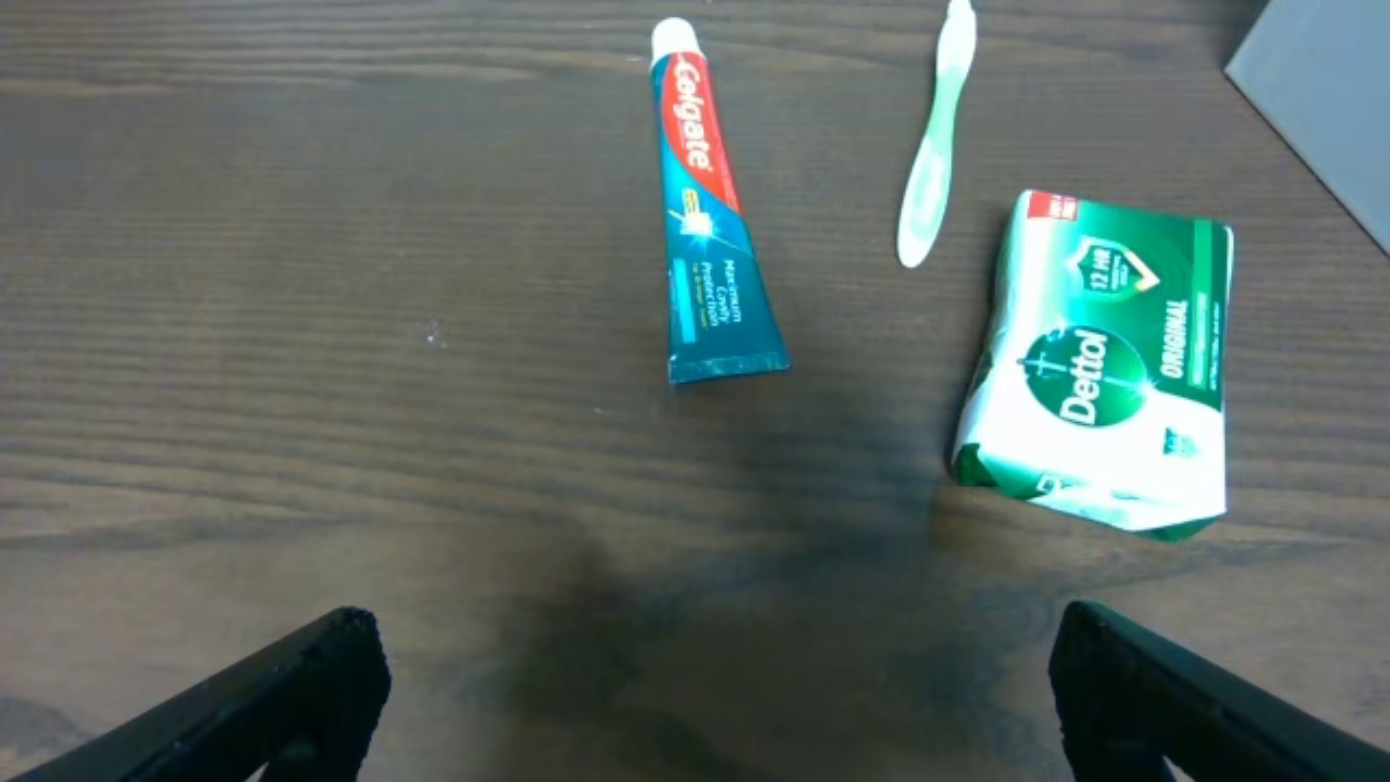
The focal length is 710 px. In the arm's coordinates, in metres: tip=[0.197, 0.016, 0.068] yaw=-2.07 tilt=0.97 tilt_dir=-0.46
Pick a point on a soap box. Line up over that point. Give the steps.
Soap box: at (1104, 357)
Where the gripper would land: (717, 704)
Gap right in the picture ≈ 0.094 m
Gap up in the picture ≈ 0.072 m
Picture right, in the arm's axes = (cos(yaw), sin(yaw)) = (cos(-2.07), sin(-2.07)) = (-0.479, -0.878)
Picture up, in the arm's axes = (-sin(yaw), cos(yaw)) = (0.878, -0.479)
Move = gap right × picture right + gap up × picture up = 0.094 × (-0.479, -0.878) + 0.072 × (0.878, -0.479) = (0.018, -0.117) m
New position = tip + move = (0.197, 0.016) + (0.018, -0.117) = (0.215, -0.101) m
Distance to move = √(0.018² + (-0.117)²) = 0.118 m
Lined up before moving (within 0.02 m)? 0.118 ≥ 0.02, so no
